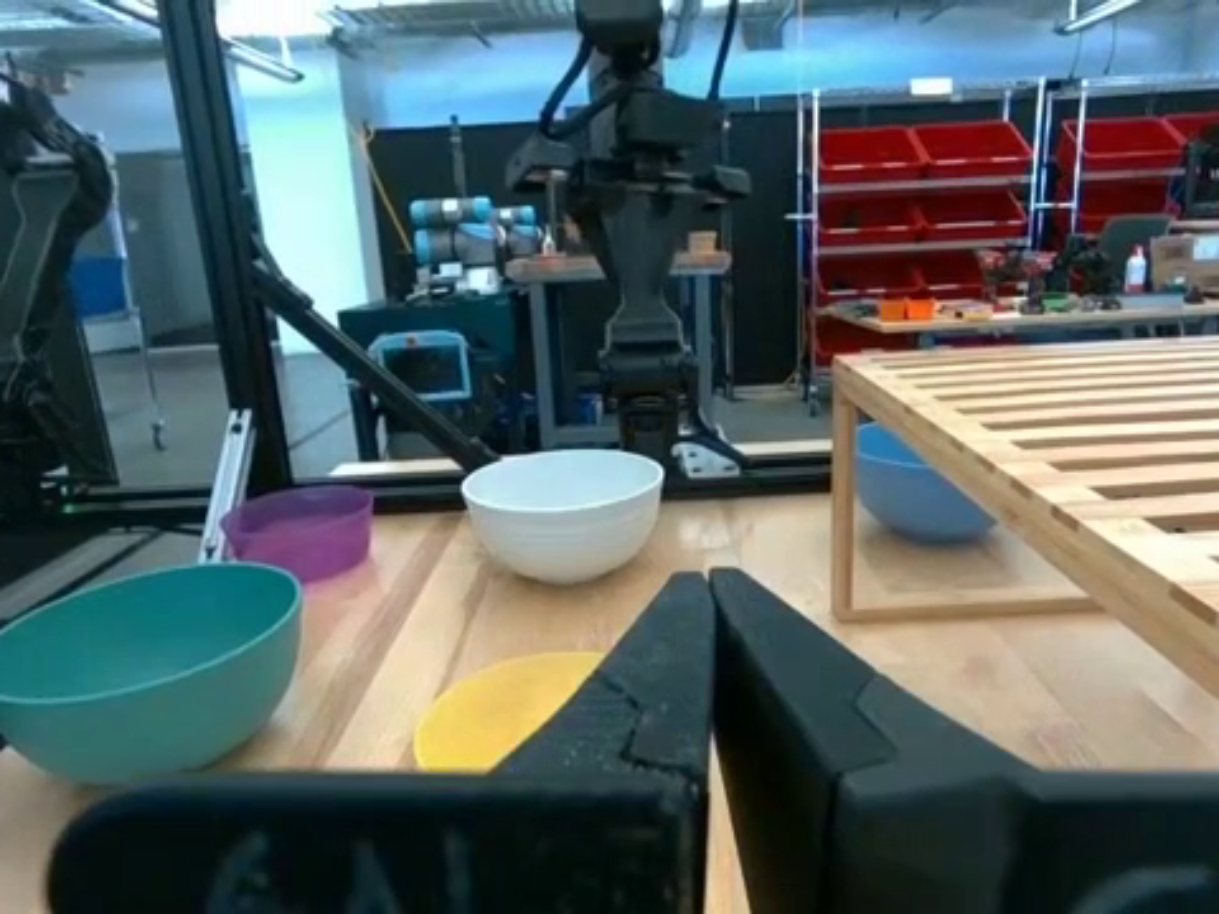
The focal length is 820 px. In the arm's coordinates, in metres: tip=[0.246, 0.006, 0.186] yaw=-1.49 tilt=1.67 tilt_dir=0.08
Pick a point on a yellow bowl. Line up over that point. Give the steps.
Yellow bowl: at (491, 712)
Going straight down, the gripper lands at: (708, 818)
Gap right in the picture ≈ -0.084 m
Gap up in the picture ≈ 0.248 m
Picture right, in the arm's axes = (cos(yaw), sin(yaw)) = (cos(-1.49), sin(-1.49)) = (0.081, -0.997)
Picture up, in the arm's axes = (-sin(yaw), cos(yaw)) = (0.997, 0.081)
Move = gap right * picture right + gap up * picture up = -0.084 * (0.081, -0.997) + 0.248 * (0.997, 0.081) = (0.240, 0.104) m
Target = tip + move = (0.246, 0.006) + (0.240, 0.104) = (0.486, 0.110) m
Distance to move = sqrt(0.240^2 + 0.104^2) = 0.262 m
Already lined up (within 0.02 m)? 0.262 >= 0.02, so no
